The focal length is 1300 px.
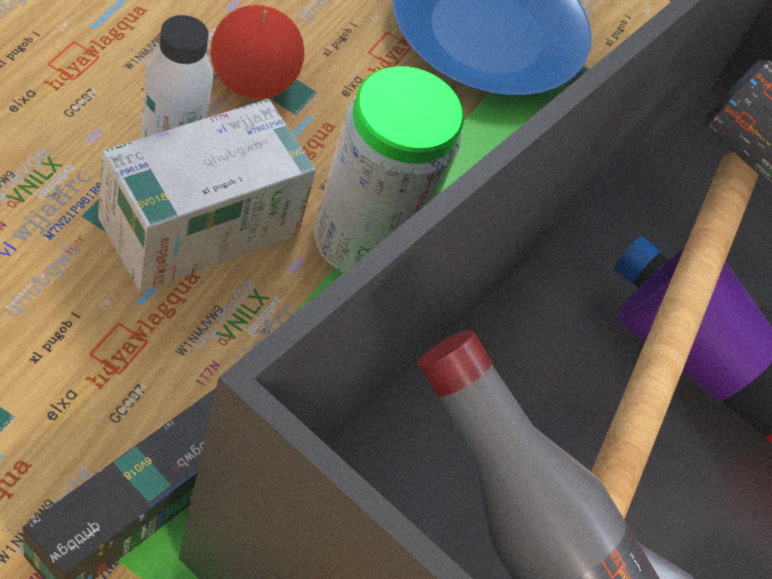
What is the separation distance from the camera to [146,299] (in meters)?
0.85

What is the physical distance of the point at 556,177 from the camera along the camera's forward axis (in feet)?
2.66

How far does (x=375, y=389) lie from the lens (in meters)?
0.82

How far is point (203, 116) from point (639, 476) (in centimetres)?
38.4

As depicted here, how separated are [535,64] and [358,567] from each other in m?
0.55

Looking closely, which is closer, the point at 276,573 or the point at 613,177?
the point at 276,573

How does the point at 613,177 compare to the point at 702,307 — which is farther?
the point at 613,177

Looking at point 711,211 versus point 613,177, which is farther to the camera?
point 613,177

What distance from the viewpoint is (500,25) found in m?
1.05

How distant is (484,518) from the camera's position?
2.668 feet

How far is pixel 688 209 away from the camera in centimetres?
99.1

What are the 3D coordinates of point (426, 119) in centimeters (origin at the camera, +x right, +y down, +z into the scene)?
(2.4, -10.4, 79.3)

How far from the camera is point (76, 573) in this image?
71.0 cm

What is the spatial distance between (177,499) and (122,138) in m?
0.29

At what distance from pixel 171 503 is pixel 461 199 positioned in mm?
247

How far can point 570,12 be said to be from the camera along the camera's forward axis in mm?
1063

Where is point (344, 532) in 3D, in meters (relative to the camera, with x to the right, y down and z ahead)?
(-0.018, 0.109, 0.586)

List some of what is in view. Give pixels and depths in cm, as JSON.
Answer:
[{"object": "box", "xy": [204, 193], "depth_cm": 81.7}, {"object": "jar", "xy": [387, 161], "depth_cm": 79.0}]
